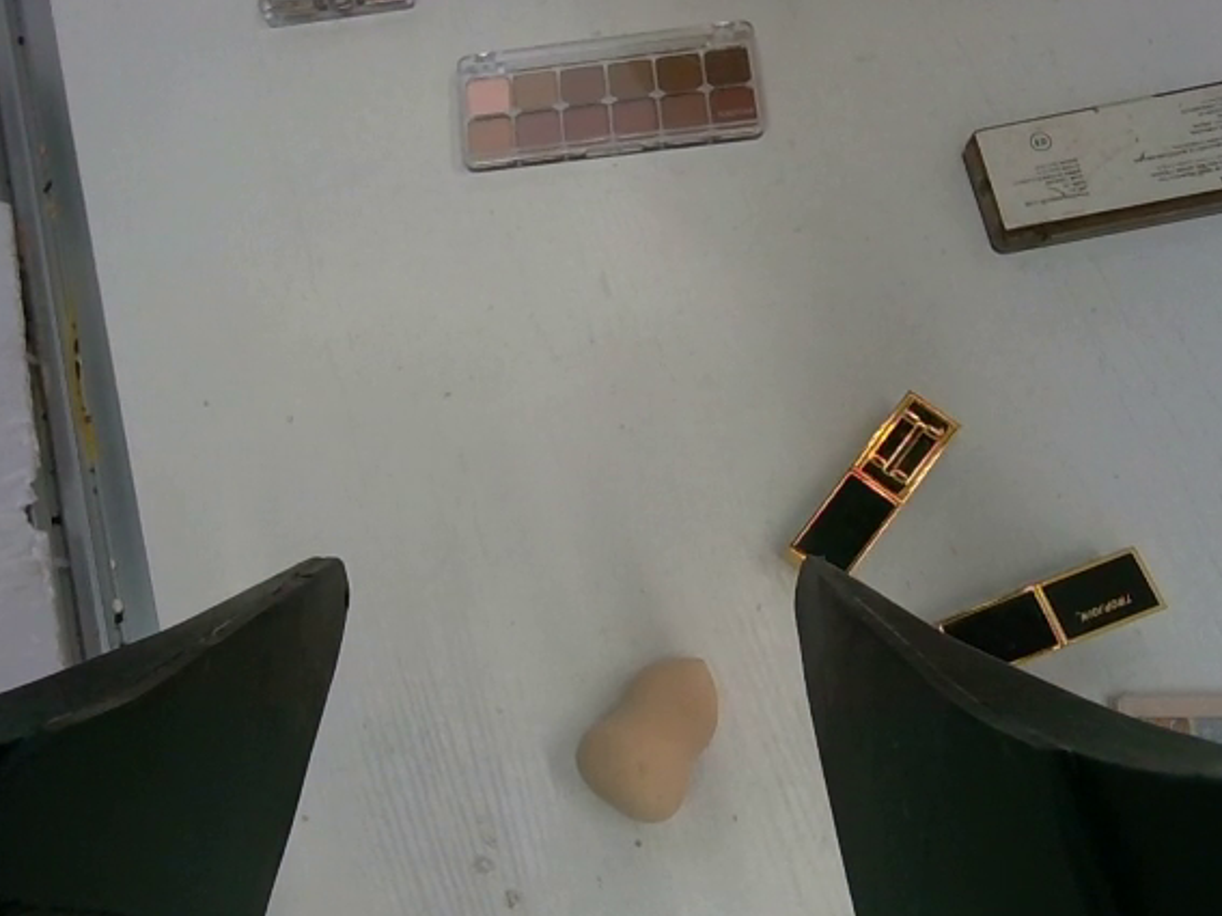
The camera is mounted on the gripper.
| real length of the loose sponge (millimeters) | 54 |
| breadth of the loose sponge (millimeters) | 35 |
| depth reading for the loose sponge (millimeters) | 271 |
